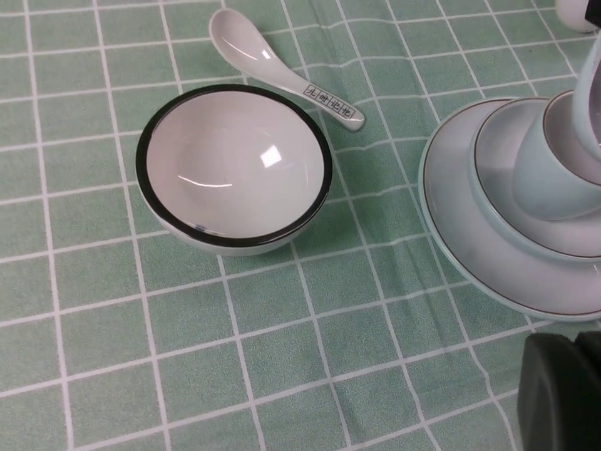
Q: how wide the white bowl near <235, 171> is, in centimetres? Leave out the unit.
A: 11.2
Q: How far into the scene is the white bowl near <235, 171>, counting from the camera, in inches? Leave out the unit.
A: 14.1
